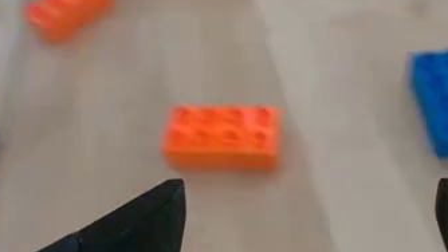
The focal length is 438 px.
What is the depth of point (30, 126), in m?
0.288
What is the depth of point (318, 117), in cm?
26.6
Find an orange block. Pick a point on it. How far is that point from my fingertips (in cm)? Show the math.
Where the fingertips would meet: at (310, 197), depth ≈ 10.9 cm
Orange block: at (223, 137), depth ≈ 23.8 cm
Ahead = object depth - fingertip depth = 23.8 - 10.9 = 12.9 cm
Right of the fingertips ≈ -3.5 cm
Down from the fingertips ≈ -1.0 cm
Straight-line distance = √(ahead² + right² + down²) = √(12.9² + (-3.5)² + (-1.0)²) = 13.4 cm
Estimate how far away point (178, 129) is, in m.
0.246
